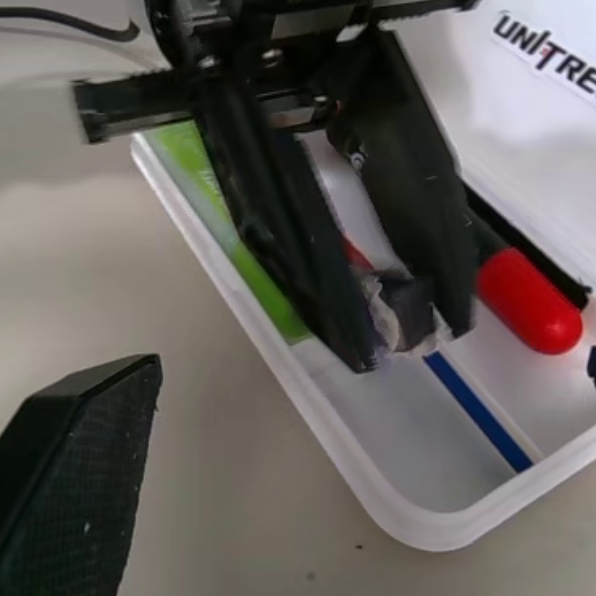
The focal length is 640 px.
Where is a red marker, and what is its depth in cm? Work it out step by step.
Pixel: (517, 291)
Edges: (492, 309), (535, 267)
Apparent size = sqrt((535 - 492)**2 + (309 - 267)**2) = 60 px
Actual size ~ 1.7 cm
Depth = focal length * actual size / apparent size = 640 * 1.7 / 60 = 18.1 cm
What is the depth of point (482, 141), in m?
0.208
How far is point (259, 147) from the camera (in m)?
0.139
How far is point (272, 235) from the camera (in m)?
0.136
